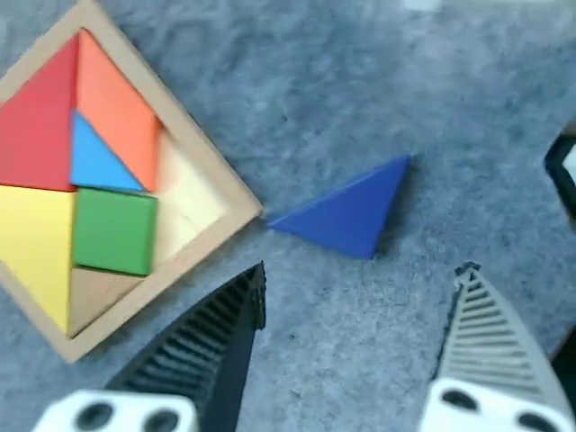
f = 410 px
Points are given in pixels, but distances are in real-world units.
The direct distance between the point at (264,77) and the point at (13,32) works out to 119 mm.
The direct distance between the point at (99,188) and the point at (250,85) works out to 80 mm.
The direct distance between the point at (156,371) and the point at (122,154) works out to 117 mm.
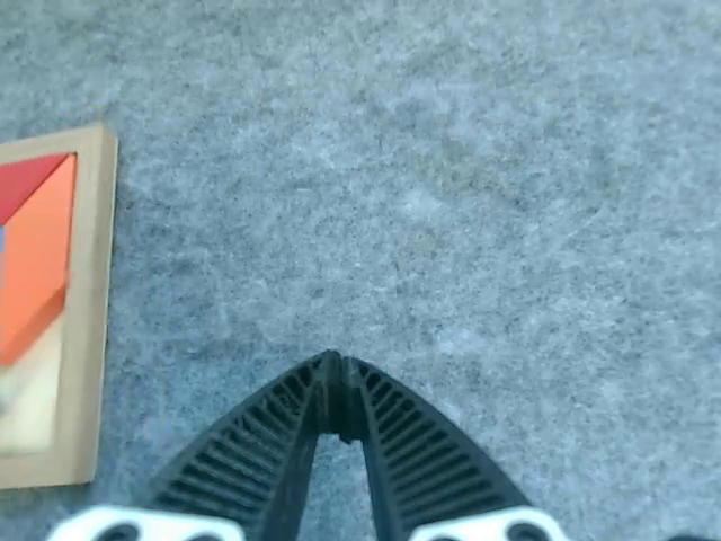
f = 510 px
The direct distance between the point at (699,380) and the point at (539,41) works out to 113 mm.
The direct distance between the point at (81,21) and the point at (106,43) works out to 19 mm.
The direct distance between the point at (116,239) and the point at (412,80) works out to 115 mm.
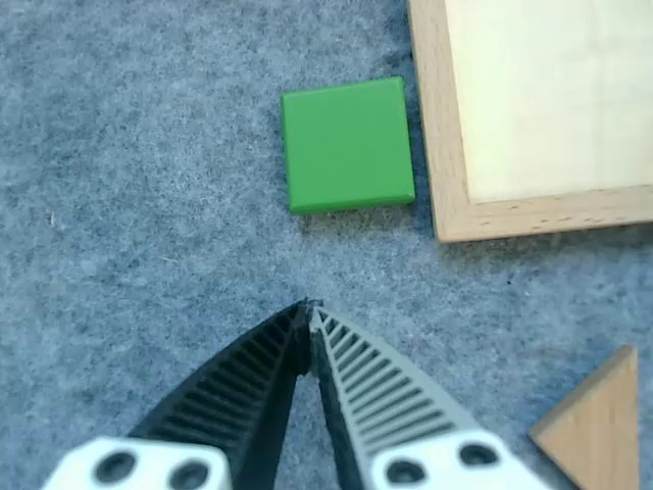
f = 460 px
The direct distance between the point at (570,46) and the point at (9,401) works out to 193 mm.
The direct distance between the point at (469,320) and the point at (246,188) works out to 74 mm.
The direct distance between the point at (328,67) and the point at (464,109) works out to 41 mm.
